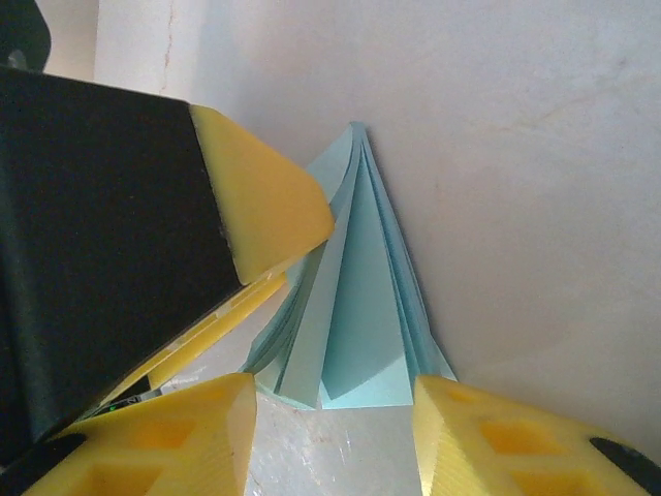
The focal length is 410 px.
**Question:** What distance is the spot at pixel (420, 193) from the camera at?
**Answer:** approx. 10.3cm

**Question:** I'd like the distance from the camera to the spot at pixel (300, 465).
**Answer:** approx. 14.6cm

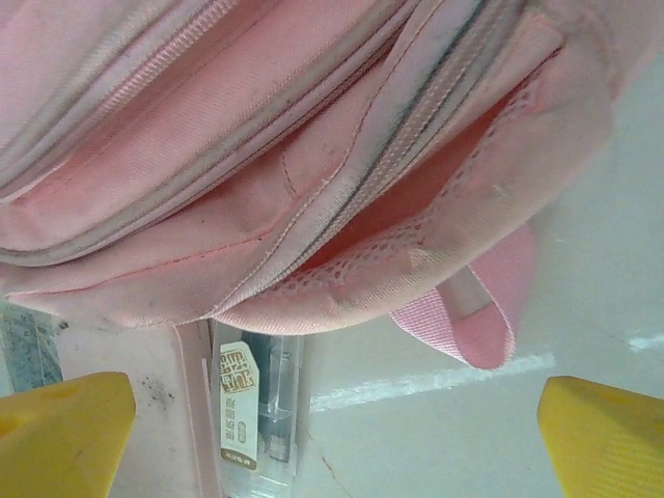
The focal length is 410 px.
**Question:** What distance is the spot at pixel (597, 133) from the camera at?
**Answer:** approx. 8.8cm

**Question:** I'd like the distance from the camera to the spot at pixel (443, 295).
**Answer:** approx. 17.2cm

